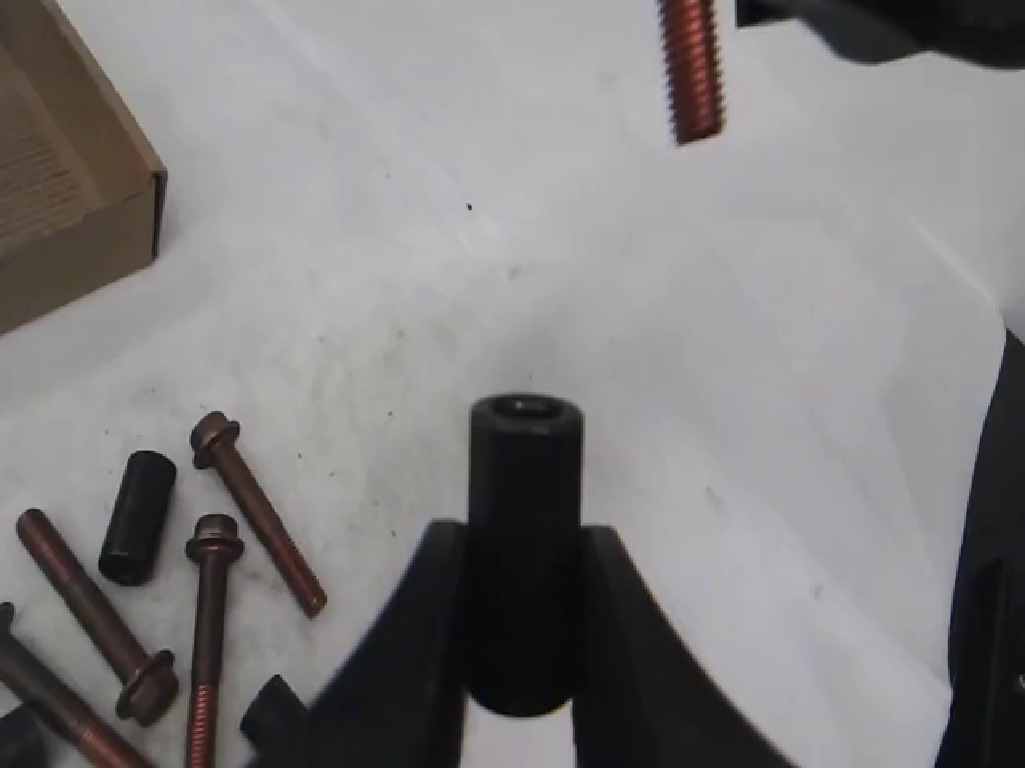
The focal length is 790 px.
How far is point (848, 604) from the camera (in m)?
0.341
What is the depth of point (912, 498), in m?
0.392
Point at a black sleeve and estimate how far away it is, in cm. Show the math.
Location: (522, 480)
Edge pixels: (521, 716), (525, 394)
Size in pixels = √((525 − 521)² + (716 − 394)²) = 322 px
Physical size ≈ 4.3 cm
Distance = focal length × physical size ÷ size in pixels = 790 × 4.3 ÷ 322 = 10.5 cm
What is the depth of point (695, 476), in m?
0.350
